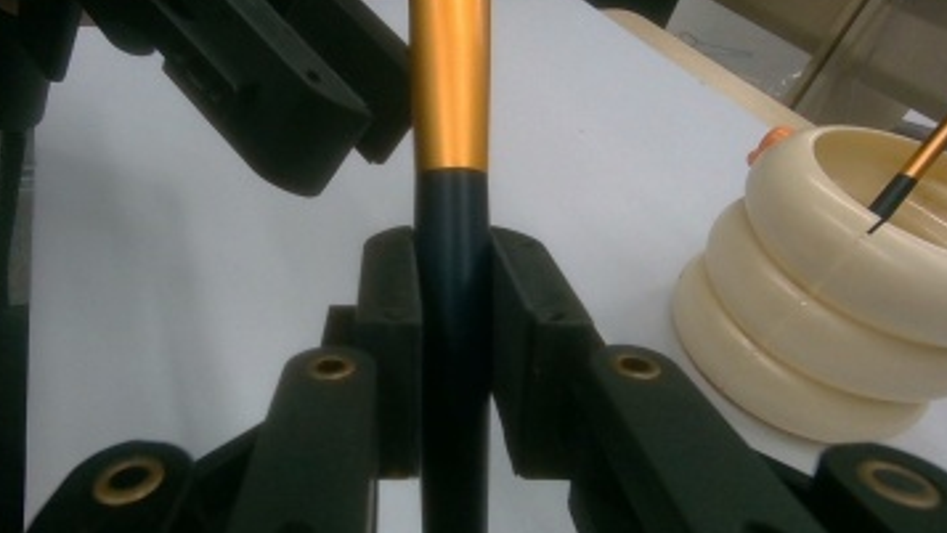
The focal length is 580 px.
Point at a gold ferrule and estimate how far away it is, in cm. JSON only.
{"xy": [446, 30], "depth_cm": 8.8}
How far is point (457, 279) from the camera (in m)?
0.088
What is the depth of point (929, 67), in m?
1.300
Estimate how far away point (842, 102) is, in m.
1.528
